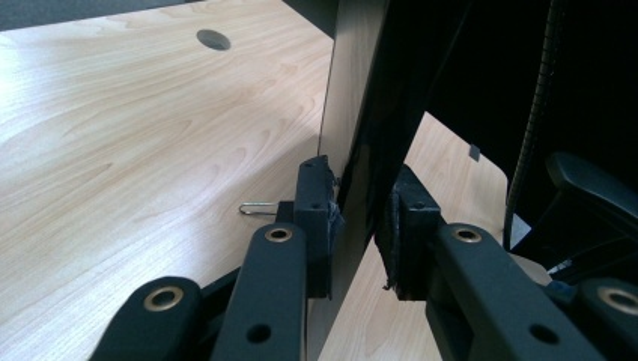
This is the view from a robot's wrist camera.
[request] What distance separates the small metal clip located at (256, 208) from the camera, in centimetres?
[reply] 32.7
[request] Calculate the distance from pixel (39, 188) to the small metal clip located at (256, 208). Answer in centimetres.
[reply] 17.3
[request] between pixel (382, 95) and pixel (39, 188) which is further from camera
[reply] pixel (39, 188)
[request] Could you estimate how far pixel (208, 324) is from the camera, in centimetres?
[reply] 6.4
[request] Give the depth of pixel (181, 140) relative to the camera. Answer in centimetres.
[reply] 33.8
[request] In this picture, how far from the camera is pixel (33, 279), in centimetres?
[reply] 21.7
